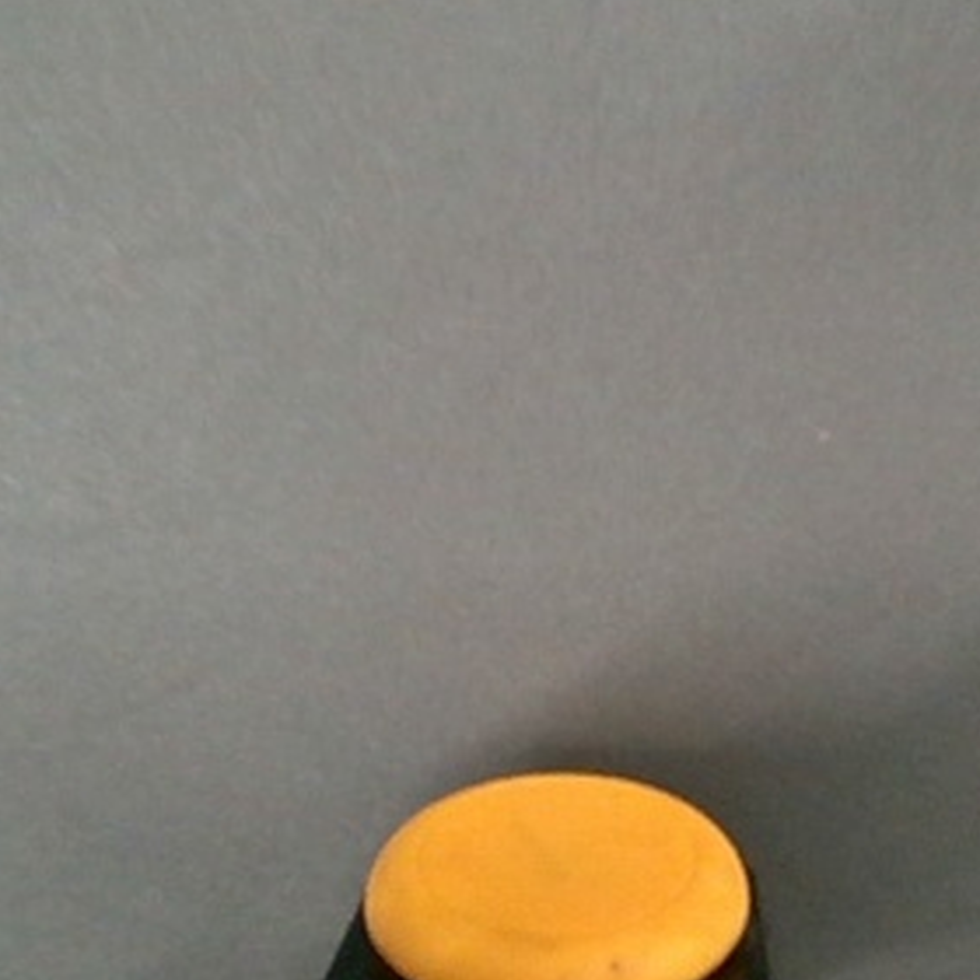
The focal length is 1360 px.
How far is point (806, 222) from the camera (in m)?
0.15
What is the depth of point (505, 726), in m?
0.16
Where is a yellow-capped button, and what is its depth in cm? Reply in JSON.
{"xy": [530, 894], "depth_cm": 13.5}
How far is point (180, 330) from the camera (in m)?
0.15
